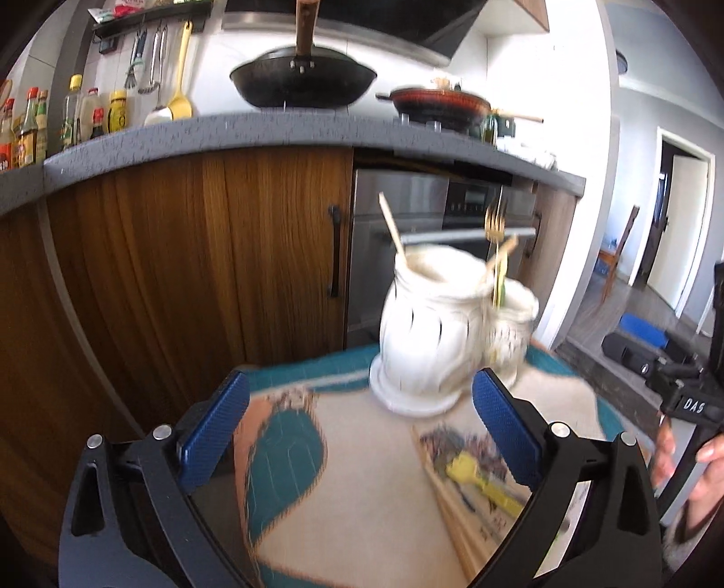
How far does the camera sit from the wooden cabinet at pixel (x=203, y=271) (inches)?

13.5 in

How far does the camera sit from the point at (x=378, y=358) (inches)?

12.1 in

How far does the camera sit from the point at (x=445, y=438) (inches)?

9.5 in

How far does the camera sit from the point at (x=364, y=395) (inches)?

11.2 in

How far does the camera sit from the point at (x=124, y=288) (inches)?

11.3 in

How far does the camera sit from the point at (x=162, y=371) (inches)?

14.6 in

